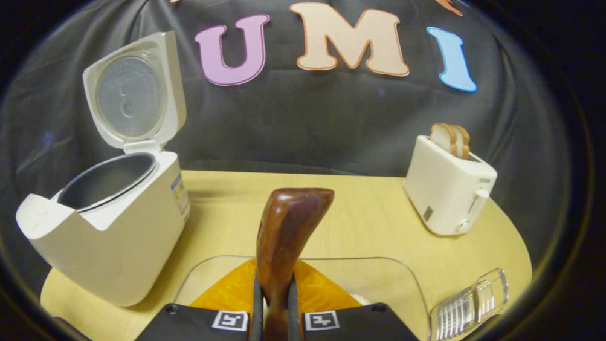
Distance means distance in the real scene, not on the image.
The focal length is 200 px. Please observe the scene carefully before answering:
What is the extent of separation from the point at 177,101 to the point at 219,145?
0.42m

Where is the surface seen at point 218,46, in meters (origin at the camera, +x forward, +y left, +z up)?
(0.485, 0.263, 0.483)

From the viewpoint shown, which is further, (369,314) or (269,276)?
(269,276)

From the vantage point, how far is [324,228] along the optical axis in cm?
35.4

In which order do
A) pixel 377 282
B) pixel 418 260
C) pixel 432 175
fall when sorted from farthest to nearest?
1. pixel 432 175
2. pixel 418 260
3. pixel 377 282

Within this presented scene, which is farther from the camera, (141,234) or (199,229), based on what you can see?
(199,229)

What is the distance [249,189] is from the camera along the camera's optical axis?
1.572ft

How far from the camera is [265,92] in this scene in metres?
0.58

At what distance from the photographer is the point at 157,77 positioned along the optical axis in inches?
8.11

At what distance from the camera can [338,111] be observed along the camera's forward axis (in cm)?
59.6

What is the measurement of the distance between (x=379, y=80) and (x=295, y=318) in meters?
0.67

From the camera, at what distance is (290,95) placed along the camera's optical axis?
1.911 ft

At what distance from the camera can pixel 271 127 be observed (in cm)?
63.4

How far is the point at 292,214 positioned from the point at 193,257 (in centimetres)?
29.0

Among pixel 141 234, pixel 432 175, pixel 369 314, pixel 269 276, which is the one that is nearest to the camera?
pixel 369 314

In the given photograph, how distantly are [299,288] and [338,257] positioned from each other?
22.0cm

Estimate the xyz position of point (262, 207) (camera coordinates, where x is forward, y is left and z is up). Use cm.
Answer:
(41.1, 8.7, -9.2)

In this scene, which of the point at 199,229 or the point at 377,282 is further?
the point at 199,229

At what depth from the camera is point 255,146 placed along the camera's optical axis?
0.66 meters

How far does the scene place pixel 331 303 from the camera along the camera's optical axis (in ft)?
0.26

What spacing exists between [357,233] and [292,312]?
0.983 ft

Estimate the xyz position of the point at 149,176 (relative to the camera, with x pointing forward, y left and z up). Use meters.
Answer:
(0.196, 0.198, -0.007)

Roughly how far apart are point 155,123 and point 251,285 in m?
0.32
